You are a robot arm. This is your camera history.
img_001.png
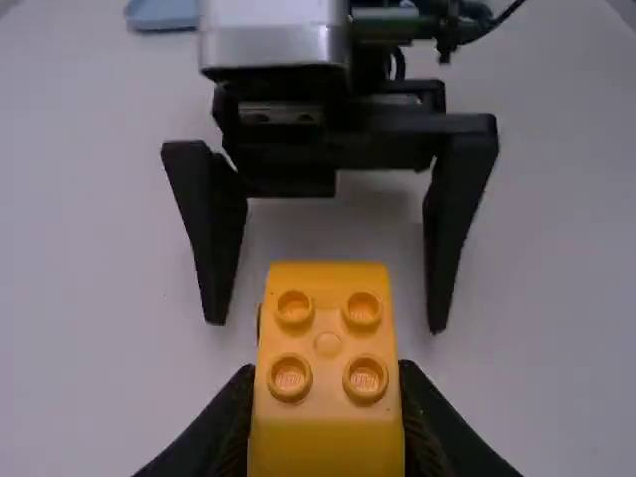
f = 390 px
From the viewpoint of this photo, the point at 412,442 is 0.074 metres away.
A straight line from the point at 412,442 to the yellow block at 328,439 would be 0.016 metres long.
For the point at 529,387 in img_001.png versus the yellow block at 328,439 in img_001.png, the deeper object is the point at 529,387 in img_001.png.
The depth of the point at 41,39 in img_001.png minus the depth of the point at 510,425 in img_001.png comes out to 0.262 metres.
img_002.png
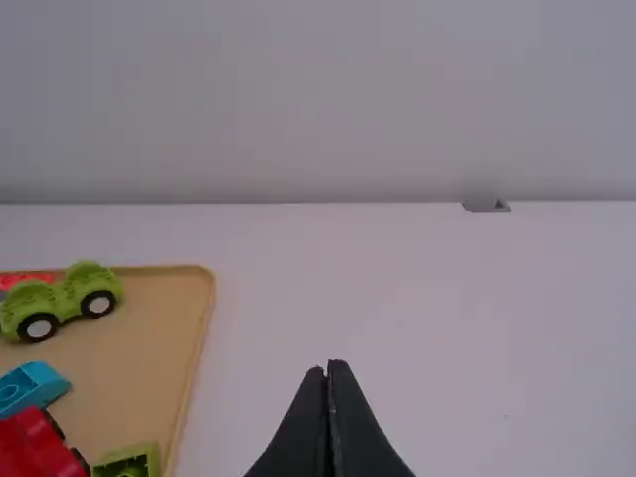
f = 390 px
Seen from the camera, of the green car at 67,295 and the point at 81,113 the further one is the point at 81,113.
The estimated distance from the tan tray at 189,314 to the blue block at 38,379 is 0.123 metres.
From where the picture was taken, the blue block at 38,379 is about 0.286 metres away.
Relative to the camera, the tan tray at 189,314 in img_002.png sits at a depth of 0.372 metres.
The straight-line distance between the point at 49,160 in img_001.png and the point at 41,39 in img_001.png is 0.222 metres.
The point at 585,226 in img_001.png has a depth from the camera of 0.219 metres.
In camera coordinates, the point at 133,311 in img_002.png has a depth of 0.375 metres.
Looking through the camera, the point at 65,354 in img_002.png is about 0.330 metres away.
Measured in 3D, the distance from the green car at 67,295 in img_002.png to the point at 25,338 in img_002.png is 0.047 metres.
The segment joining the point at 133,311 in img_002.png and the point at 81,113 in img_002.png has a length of 0.312 metres.
